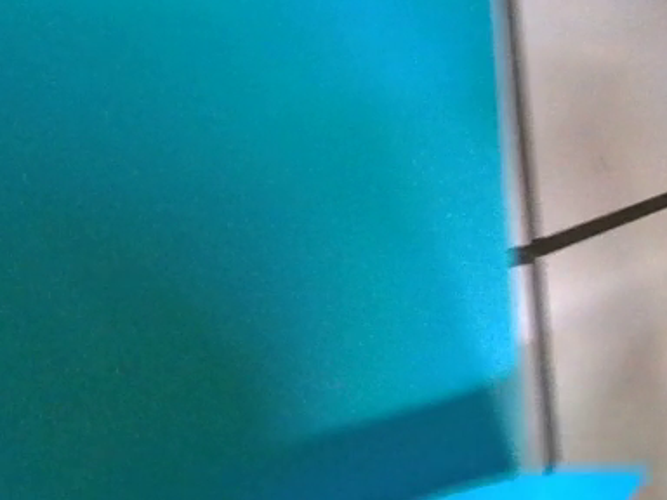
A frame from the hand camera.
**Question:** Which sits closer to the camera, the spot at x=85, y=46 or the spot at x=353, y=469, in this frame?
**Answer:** spot at x=85, y=46

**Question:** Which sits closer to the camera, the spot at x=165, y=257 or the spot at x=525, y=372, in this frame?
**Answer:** spot at x=165, y=257

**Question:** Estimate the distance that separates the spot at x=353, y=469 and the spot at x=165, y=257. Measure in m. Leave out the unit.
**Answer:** 0.050

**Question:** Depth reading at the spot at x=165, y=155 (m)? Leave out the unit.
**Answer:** 0.094

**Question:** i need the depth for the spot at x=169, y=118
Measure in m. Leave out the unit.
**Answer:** 0.094

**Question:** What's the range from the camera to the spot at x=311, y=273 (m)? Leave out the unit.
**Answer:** 0.109

